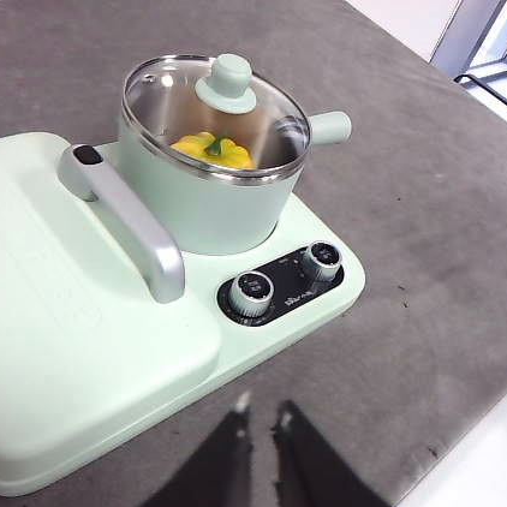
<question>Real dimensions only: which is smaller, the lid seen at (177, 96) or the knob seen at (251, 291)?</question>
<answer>The knob</answer>
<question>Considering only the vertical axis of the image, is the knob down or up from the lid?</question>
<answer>Down</answer>
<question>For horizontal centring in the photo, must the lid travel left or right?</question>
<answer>Right</answer>
